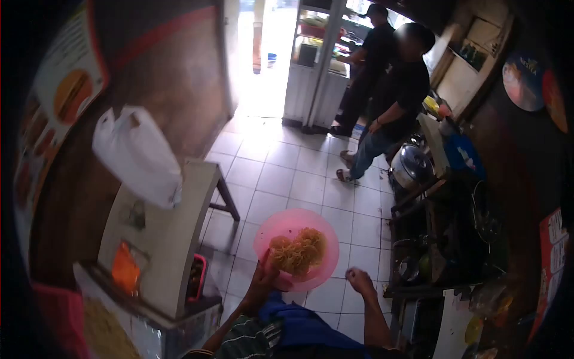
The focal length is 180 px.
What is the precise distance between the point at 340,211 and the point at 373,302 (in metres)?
1.142

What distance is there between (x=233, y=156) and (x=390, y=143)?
58.40 inches

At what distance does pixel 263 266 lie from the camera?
42.0cm

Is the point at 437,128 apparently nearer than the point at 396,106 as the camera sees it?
No

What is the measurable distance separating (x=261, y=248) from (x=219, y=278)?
1.011 m

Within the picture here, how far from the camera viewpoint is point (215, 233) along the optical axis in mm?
1308

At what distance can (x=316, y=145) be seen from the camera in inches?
72.97

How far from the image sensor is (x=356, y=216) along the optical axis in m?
1.533

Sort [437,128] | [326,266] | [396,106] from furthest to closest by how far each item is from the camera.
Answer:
[437,128]
[396,106]
[326,266]

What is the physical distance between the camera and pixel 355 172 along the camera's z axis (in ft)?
5.202

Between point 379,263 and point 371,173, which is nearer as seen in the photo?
point 379,263

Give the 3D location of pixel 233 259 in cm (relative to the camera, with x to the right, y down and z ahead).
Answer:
(-45.1, 54.9, 124.7)

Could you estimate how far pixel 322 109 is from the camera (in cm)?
169.4

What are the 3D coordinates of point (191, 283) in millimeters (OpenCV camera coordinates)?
(-599, 566, 841)

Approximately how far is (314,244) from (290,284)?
4.71 inches

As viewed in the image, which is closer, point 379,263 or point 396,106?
point 396,106

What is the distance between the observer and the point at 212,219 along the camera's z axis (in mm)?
1370

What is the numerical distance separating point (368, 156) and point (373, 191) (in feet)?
1.593

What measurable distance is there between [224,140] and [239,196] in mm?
715

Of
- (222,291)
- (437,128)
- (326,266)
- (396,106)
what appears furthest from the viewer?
(437,128)

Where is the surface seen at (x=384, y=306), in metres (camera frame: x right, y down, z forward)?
(0.762, 1.012, 1.160)

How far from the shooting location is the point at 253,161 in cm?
169.5

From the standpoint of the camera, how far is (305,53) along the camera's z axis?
4.067 ft
